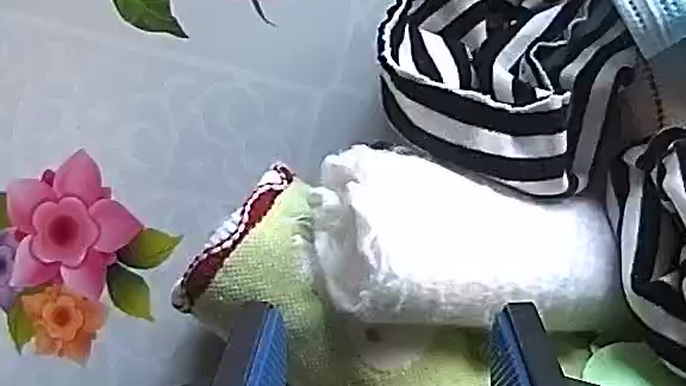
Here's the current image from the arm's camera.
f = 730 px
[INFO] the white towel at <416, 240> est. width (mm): 32
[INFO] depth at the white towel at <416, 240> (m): 0.141
